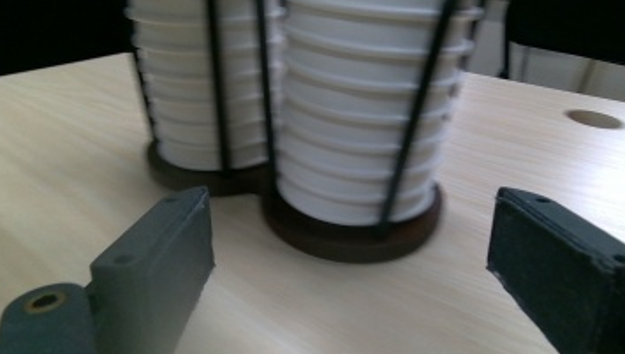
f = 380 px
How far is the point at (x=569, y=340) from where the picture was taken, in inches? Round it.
Depth: 3 in.
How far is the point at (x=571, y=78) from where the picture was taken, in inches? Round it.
Depth: 53 in.
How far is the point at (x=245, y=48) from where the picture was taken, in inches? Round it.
Depth: 8 in.
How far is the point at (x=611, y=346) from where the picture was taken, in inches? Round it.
Depth: 3 in.
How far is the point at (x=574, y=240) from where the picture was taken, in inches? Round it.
Depth: 3 in.
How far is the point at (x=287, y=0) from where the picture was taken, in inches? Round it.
Depth: 6 in.
